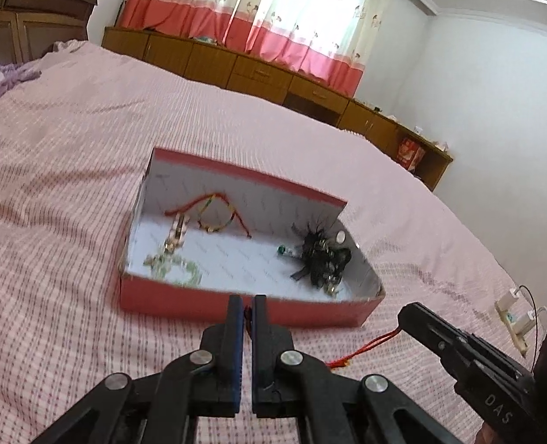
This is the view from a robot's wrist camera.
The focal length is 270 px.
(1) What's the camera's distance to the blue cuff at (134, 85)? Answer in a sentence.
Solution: I don't see a blue cuff.
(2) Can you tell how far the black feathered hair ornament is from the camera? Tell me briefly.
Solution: 0.33 metres.
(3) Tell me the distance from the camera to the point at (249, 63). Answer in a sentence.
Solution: The depth is 1.97 metres.
